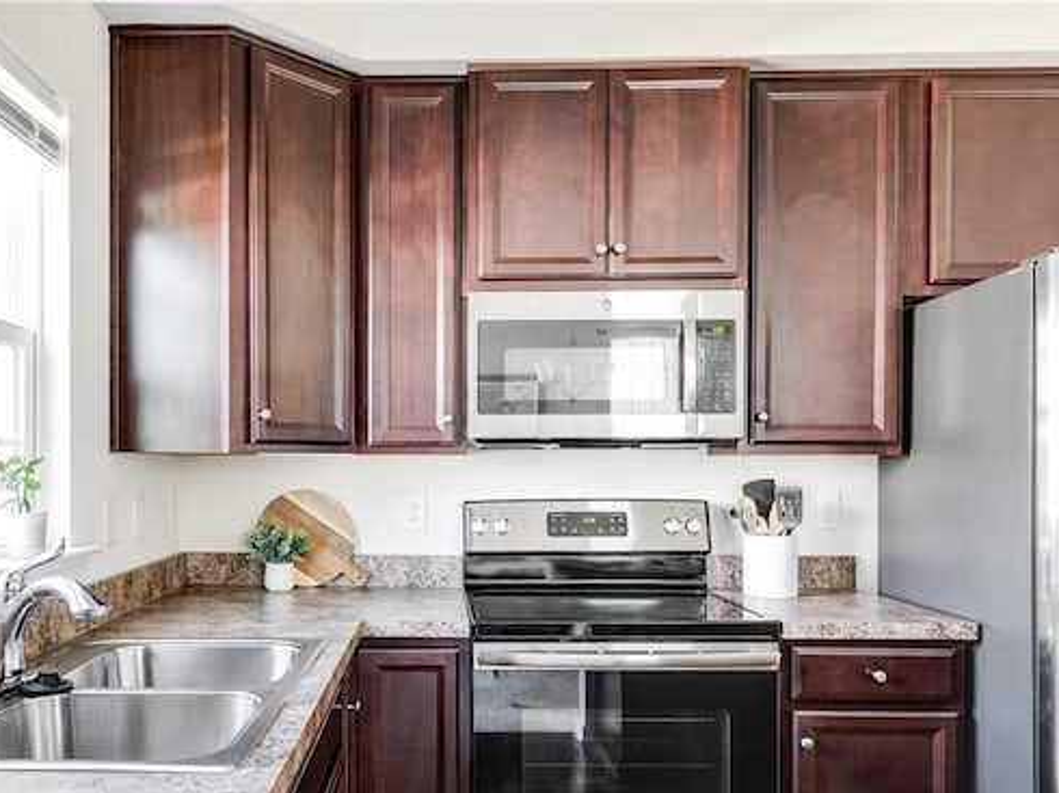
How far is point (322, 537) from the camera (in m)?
2.607
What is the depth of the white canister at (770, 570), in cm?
235.7
